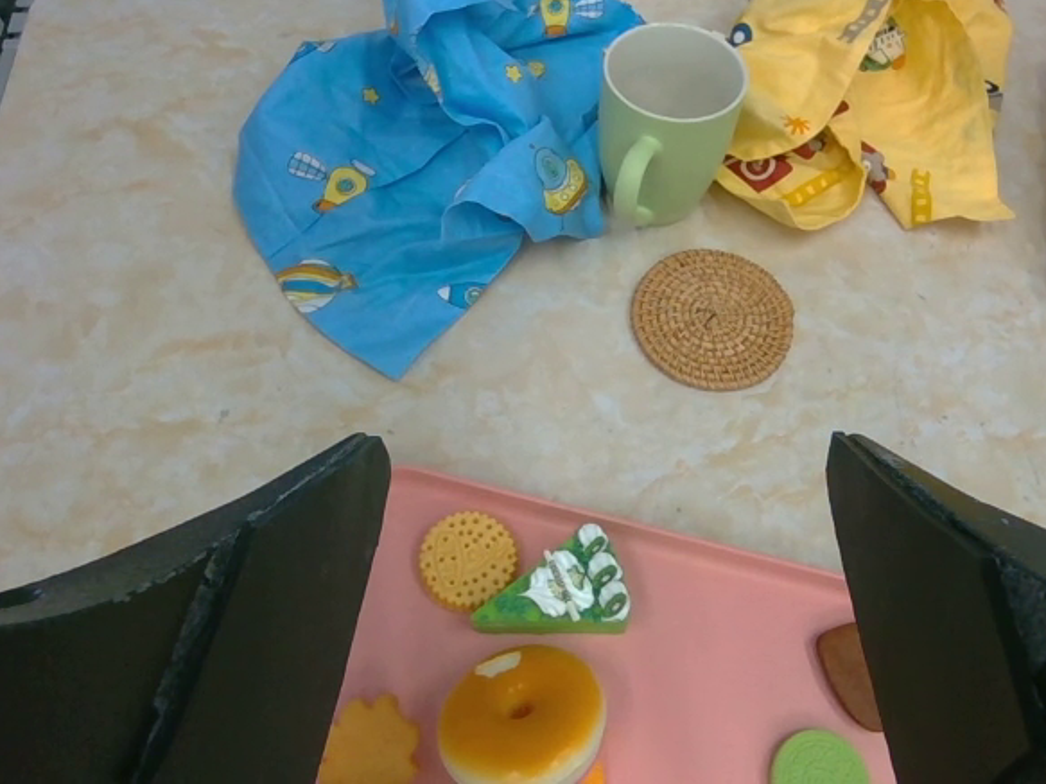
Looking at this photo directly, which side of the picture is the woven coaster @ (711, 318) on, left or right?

right

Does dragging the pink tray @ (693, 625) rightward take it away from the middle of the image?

yes

